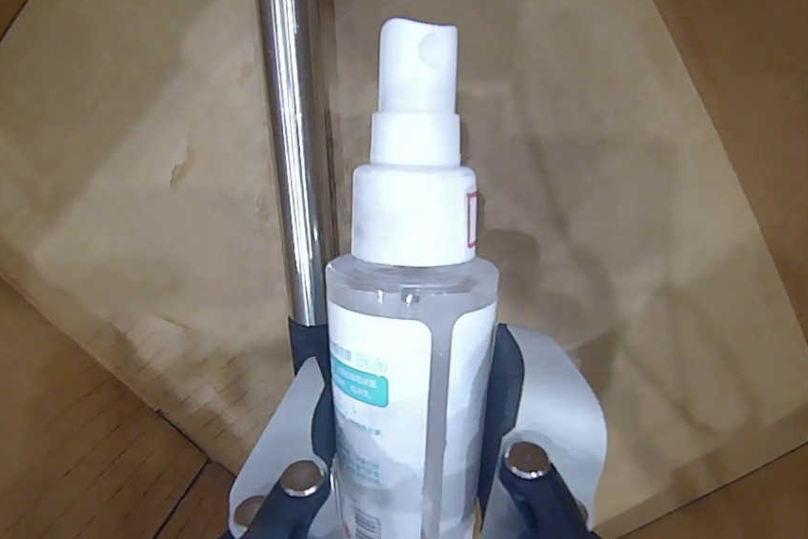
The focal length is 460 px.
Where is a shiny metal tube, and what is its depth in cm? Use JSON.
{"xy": [296, 125], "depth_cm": 12.9}
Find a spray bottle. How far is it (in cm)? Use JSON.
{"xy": [409, 286], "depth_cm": 8.8}
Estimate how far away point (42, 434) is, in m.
0.147
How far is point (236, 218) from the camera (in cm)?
15.1
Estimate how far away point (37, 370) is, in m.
0.156
